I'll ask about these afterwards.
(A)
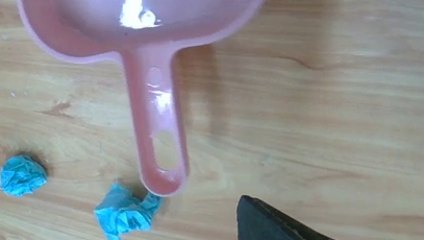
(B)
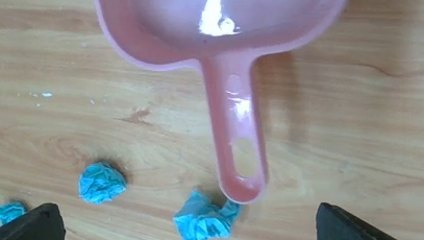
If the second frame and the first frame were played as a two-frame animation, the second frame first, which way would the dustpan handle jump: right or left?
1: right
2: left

2

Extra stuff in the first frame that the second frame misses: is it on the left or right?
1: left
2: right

2

